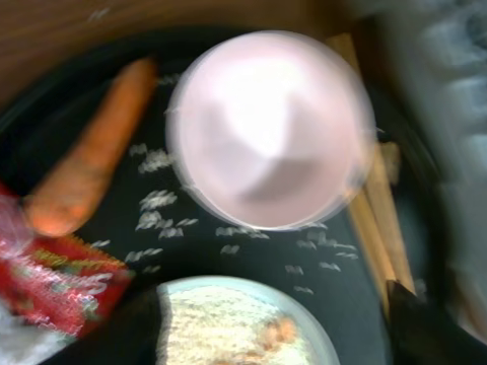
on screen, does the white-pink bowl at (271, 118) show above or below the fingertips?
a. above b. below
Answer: a
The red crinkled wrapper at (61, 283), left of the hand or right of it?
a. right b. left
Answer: b
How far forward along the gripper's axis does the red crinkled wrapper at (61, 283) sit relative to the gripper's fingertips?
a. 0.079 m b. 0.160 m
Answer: a
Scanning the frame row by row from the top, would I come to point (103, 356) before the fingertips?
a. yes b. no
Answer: b
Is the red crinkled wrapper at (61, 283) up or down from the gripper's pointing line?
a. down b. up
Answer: a
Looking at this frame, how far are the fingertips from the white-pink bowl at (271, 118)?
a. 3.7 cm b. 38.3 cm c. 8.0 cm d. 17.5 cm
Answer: d
